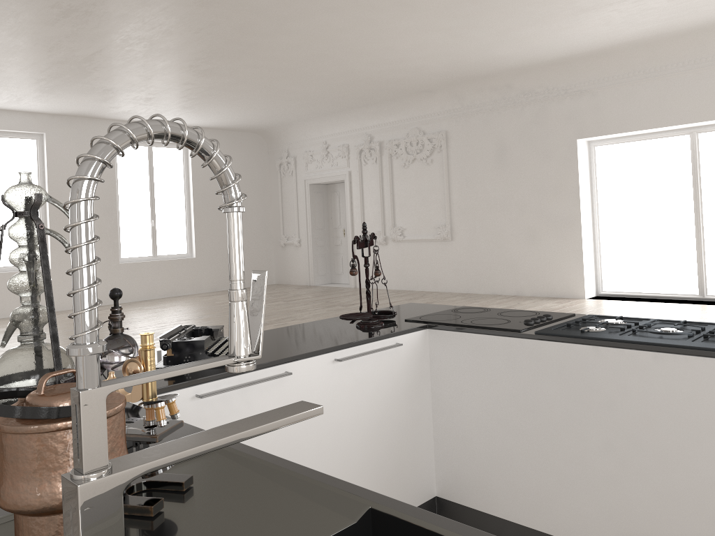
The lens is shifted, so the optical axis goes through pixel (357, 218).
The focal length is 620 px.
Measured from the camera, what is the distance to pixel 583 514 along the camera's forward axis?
7.65 feet

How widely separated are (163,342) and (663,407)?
5.72ft

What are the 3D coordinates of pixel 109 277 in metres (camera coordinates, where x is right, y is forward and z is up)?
(-5.09, 12.66, -1.21)

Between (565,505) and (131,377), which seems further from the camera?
(565,505)

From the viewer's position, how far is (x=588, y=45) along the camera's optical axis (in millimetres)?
8941

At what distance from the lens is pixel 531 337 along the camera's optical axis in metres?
2.46

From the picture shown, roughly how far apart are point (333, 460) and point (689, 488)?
1.25 metres

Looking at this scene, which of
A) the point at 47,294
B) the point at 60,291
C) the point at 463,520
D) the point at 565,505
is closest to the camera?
the point at 47,294

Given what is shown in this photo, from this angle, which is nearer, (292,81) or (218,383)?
(218,383)

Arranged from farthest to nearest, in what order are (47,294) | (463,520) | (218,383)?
(463,520), (218,383), (47,294)

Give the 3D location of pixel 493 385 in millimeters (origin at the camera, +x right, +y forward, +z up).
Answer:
(570, 2593, -702)

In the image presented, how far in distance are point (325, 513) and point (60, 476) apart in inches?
16.9

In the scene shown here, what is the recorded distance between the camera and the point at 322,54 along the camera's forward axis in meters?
8.74

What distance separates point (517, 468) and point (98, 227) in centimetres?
1168

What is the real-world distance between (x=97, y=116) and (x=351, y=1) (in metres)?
7.70

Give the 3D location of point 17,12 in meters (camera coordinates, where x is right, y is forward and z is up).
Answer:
(-3.64, 6.60, 2.21)

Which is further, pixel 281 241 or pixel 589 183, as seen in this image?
pixel 281 241

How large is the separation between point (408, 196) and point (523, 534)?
10183 millimetres

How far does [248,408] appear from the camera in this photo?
211 cm

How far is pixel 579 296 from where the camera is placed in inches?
396

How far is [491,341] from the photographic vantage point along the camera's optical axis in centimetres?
259

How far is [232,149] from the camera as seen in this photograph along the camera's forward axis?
14.9 metres

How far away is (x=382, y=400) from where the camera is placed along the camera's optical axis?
260 cm
